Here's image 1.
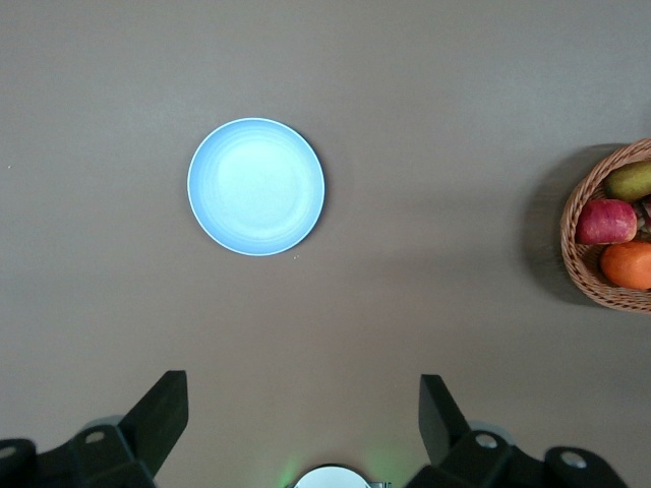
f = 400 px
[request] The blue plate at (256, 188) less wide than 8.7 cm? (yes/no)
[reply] No.
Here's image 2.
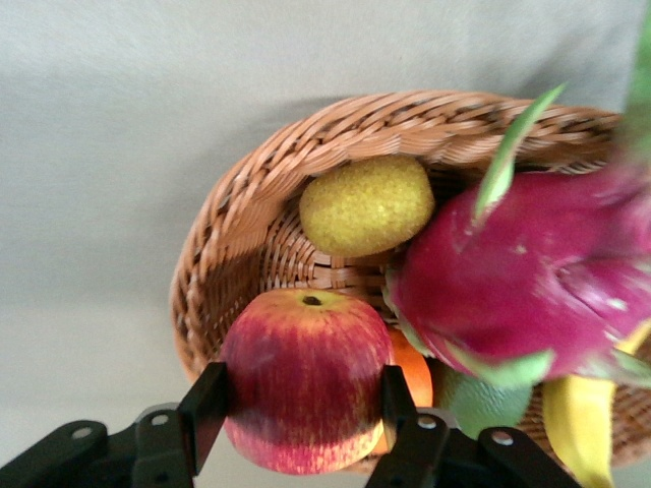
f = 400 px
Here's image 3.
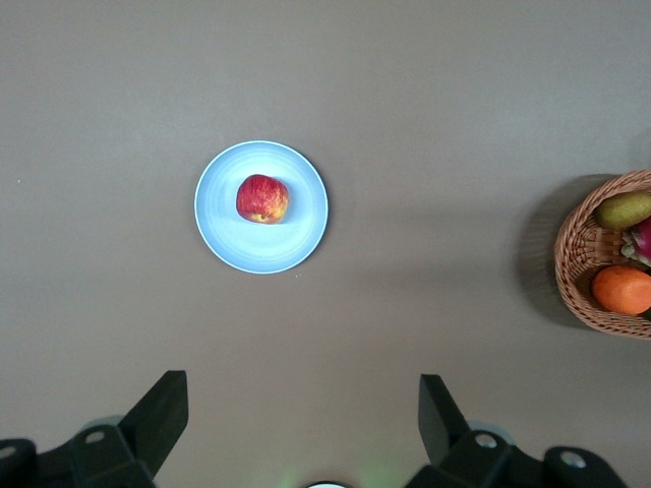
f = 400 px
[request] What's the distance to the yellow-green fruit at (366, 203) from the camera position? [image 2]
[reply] Estimated at 17.4 cm.
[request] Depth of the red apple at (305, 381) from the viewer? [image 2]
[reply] I'd say 13.1 cm.
